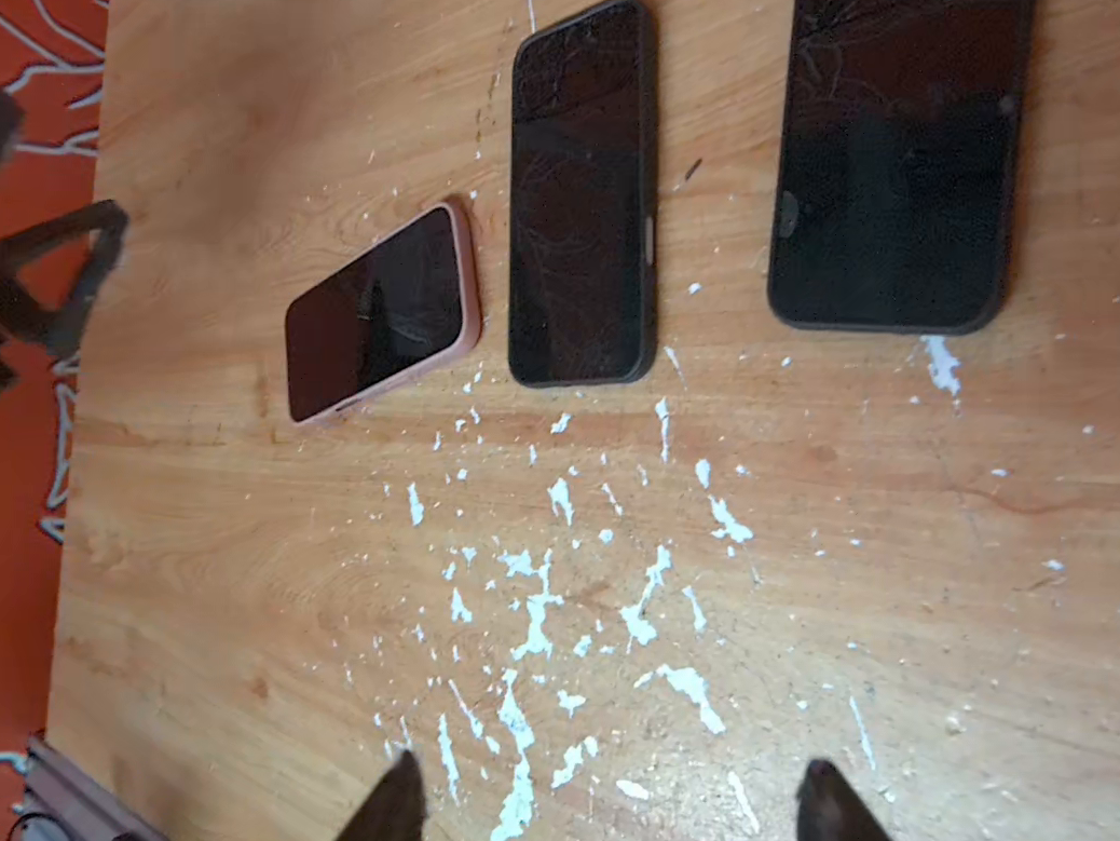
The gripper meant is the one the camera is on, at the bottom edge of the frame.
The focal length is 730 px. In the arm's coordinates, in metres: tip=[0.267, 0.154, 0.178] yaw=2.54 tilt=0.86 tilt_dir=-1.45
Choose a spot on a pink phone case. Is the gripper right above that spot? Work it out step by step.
Pink phone case: pixel (450, 206)
Spot straight below the gripper: (926, 622)
Gap right in the image: about -0.210 m
Gap up in the image: about 0.170 m
Image right, in the arm's axes = (cos(yaw), sin(yaw)) = (cos(2.54), sin(2.54)) = (-0.824, 0.566)
Image up, in the arm's axes = (-sin(yaw), cos(yaw)) = (-0.566, -0.824)
Move = gap right * image right + gap up * image up = -0.210 * (-0.824, 0.566) + 0.170 * (-0.566, -0.824) = (0.077, -0.259) m
Target = tip + move = (0.267, 0.154) + (0.077, -0.259) = (0.344, -0.105) m
Length of the move = sqrt(0.077^2 + (-0.259)^2) = 0.270 m
Lined up (within 0.02 m)? 0.270 >= 0.02, so no
